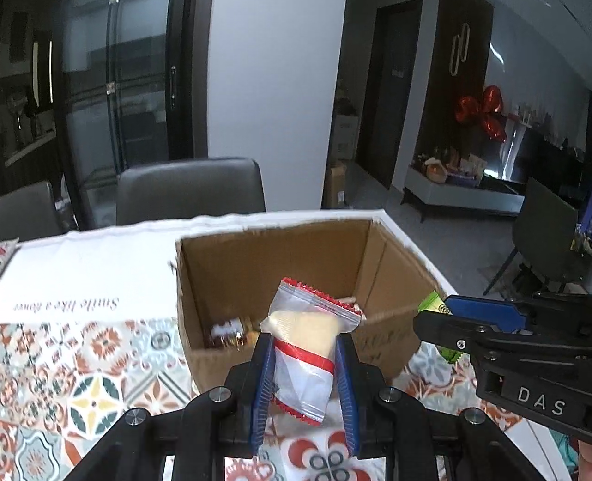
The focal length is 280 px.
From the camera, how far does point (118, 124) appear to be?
1.14 m

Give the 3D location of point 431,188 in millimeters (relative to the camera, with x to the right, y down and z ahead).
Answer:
(1074, -439, 2066)

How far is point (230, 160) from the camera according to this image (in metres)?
0.66

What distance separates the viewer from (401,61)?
232.9 centimetres

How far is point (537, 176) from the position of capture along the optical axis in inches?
97.65

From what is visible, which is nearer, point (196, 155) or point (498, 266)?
point (196, 155)

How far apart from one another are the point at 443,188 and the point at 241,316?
2206 millimetres

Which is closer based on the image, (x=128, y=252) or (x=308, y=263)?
(x=308, y=263)

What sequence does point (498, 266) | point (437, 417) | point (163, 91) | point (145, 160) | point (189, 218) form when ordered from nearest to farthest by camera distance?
point (437, 417), point (189, 218), point (163, 91), point (145, 160), point (498, 266)

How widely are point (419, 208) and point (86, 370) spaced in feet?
8.27

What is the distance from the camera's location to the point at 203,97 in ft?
3.63

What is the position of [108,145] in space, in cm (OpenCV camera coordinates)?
(-96.8, -51.8, 118.7)

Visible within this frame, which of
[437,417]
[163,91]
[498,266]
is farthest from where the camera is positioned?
[498,266]

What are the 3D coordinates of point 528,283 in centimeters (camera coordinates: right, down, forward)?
(164.3, 25.8, 150.0)

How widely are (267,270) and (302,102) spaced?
112.6 cm

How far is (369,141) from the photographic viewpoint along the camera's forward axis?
325.7 centimetres

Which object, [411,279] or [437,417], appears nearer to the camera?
[437,417]

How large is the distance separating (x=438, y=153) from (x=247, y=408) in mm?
2691

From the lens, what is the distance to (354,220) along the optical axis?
13.11 inches

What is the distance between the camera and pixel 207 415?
0.06 meters

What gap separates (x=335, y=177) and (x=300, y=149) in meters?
0.26

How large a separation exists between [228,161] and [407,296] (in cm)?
52.4

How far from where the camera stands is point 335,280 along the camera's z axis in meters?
0.38
